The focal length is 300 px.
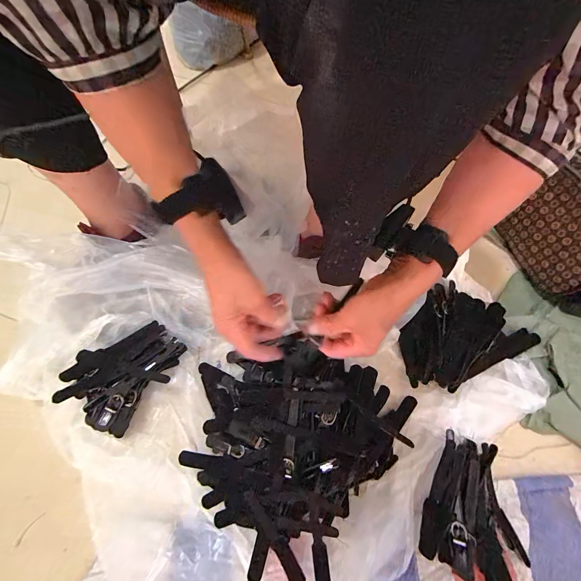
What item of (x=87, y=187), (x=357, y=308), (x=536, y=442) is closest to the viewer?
(x=357, y=308)

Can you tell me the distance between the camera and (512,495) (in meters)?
0.39

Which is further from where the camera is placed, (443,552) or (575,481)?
(575,481)

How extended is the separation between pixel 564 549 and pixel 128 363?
0.60 metres

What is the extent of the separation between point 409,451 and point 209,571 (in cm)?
28.3

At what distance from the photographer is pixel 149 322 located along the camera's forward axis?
16.55 inches

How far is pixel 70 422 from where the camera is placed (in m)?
0.40

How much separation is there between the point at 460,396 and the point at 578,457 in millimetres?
183

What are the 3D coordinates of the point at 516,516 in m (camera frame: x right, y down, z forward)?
(0.288, 0.288, 0.377)

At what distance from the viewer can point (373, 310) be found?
0.30 m

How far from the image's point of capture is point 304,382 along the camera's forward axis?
0.38 m

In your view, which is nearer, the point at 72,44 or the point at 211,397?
the point at 72,44

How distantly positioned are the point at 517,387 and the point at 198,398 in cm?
44.4

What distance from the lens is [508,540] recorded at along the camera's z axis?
0.36 meters

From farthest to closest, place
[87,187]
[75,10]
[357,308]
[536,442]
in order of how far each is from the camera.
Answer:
1. [536,442]
2. [87,187]
3. [357,308]
4. [75,10]

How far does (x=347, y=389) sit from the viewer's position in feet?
1.27

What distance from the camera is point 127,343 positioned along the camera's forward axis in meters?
0.41

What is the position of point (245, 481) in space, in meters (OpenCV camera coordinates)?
(-0.054, 0.231, 0.358)

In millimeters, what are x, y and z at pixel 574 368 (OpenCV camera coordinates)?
(415, 114, 432)

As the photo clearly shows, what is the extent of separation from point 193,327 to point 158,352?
0.06 meters

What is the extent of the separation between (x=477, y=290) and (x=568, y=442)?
24.0 centimetres

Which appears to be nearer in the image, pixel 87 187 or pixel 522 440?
pixel 87 187

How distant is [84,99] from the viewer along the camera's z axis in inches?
9.43
